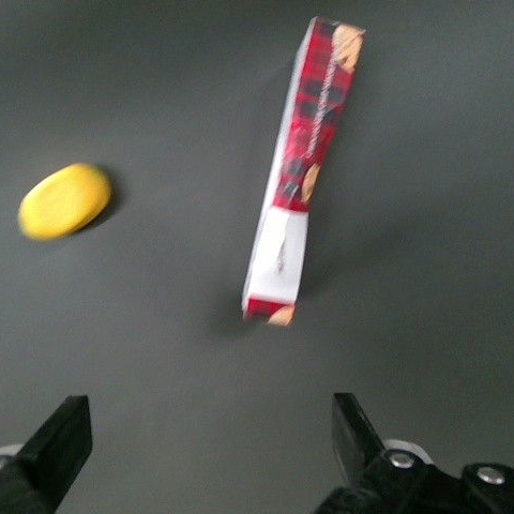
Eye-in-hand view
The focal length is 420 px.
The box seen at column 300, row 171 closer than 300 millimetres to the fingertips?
yes
